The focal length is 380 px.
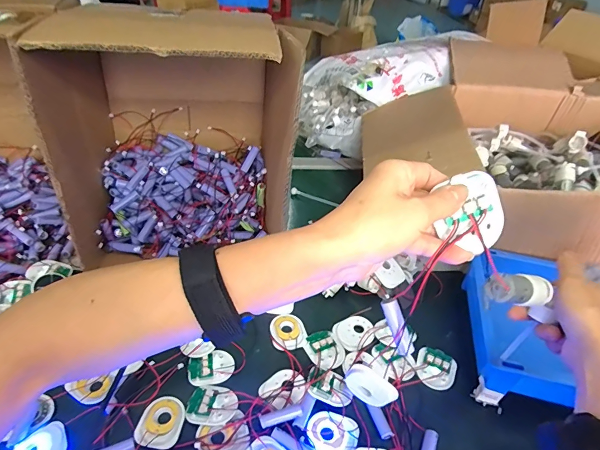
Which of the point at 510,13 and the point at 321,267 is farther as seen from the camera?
the point at 510,13

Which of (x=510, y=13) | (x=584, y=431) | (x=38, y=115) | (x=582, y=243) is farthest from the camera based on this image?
(x=510, y=13)

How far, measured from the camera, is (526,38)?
1570mm

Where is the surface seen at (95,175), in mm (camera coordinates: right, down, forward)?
(-339, -81, 612)

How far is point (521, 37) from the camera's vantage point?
5.070 feet

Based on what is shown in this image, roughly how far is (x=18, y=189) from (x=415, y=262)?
720 millimetres

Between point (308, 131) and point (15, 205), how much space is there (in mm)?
653

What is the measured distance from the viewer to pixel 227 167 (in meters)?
0.676

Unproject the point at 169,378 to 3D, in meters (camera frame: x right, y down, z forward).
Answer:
(-0.168, 0.198, 0.467)

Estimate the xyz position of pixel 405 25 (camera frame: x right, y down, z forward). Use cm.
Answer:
(64.3, -121.7, 241.9)

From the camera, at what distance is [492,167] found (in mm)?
742

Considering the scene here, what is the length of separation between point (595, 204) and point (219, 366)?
56.1 cm

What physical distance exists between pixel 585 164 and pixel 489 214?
60.5 cm

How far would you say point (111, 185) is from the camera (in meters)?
0.635

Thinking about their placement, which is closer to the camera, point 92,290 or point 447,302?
point 92,290

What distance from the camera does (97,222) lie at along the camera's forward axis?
599 mm

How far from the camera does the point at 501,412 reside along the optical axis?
0.475 meters

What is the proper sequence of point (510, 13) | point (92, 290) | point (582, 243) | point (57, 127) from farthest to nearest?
point (510, 13)
point (582, 243)
point (57, 127)
point (92, 290)

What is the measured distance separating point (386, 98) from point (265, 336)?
61.3 centimetres

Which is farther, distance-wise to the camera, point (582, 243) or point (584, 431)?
point (582, 243)

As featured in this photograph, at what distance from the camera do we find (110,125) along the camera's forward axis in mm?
665

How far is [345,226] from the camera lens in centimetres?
22.9

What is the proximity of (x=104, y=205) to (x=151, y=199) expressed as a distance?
8.6 cm
